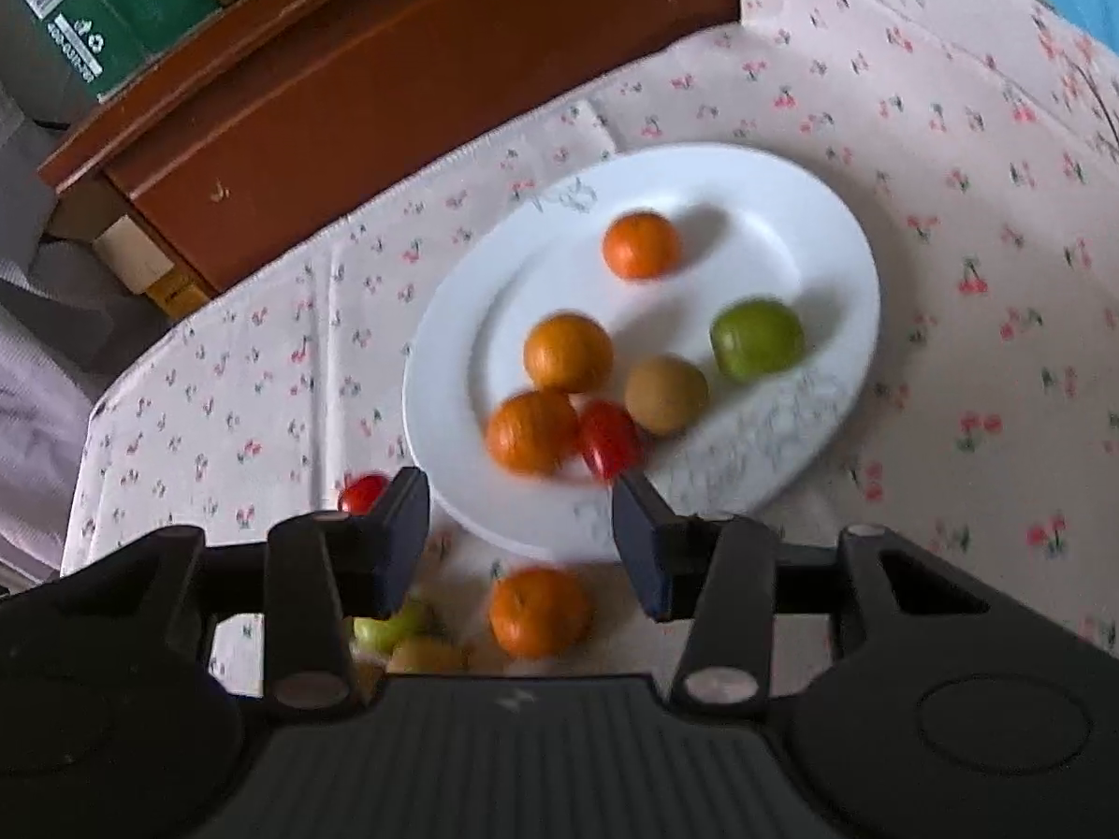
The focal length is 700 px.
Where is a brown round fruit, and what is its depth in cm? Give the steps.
Position in the image: (666, 391)
Edge pixels: (636, 365), (693, 422)
Size in pixels = sqrt((693 - 636)^2 + (422 - 365)^2) = 81 px
Physical size: about 2.8 cm
Depth = focal length * physical size / size in pixels = 700 * 2.8 / 81 = 24.2 cm
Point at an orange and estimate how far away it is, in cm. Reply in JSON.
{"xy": [542, 606], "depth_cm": 20.5}
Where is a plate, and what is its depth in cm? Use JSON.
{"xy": [760, 226], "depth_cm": 28.3}
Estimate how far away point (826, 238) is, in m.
0.256
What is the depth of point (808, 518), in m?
0.203
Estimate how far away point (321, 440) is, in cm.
33.8
